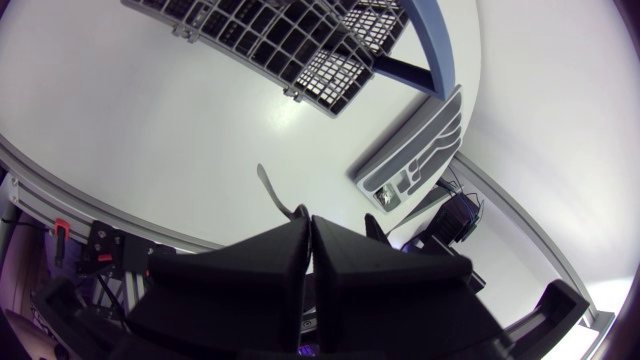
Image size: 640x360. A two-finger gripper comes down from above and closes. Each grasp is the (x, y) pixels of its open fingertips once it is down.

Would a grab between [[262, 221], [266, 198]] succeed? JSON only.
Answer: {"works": false, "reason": "finger_hits_object"}

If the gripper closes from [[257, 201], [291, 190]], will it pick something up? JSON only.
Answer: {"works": true}

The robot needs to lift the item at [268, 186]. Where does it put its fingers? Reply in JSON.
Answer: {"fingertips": [[263, 201], [285, 194]]}

